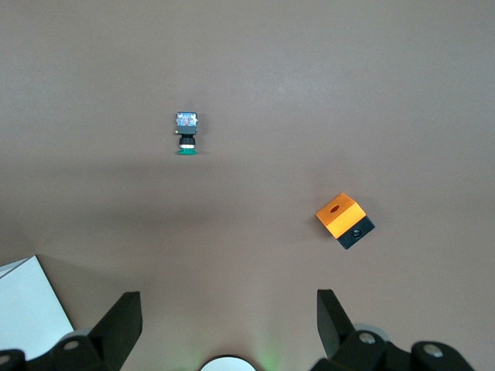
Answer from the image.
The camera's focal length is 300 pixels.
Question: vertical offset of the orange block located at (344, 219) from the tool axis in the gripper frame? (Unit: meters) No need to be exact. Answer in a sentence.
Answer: The up/down offset of the orange block located at (344, 219) from the tool axis, in the gripper's frame, is 0.04 meters down.

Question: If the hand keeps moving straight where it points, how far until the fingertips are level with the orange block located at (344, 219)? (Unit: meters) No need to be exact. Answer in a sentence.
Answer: For the fingertips to be even with the orange block located at (344, 219), the arm must advance 0.38 meters.

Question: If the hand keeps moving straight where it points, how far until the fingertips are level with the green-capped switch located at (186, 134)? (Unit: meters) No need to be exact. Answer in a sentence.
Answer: For the fingertips to be even with the green-capped switch located at (186, 134), the arm must advance 0.40 meters.

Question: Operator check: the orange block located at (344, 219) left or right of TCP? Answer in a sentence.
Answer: Relative to my fingers, the orange block located at (344, 219) is on my right.

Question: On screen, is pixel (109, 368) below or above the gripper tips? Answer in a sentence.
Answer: In the photo, pixel (109, 368) is below the gripper tips.

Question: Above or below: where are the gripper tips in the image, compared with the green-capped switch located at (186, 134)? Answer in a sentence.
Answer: In the image, the gripper tips are below the green-capped switch located at (186, 134).

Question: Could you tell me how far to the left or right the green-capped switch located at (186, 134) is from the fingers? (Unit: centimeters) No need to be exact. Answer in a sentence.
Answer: Taken left-right from the claw, the green-capped switch located at (186, 134) is located 10 centimeters to the left.

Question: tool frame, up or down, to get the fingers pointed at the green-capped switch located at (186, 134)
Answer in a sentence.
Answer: In the gripper frame, the vertical direction toward the green-capped switch located at (186, 134) is up.

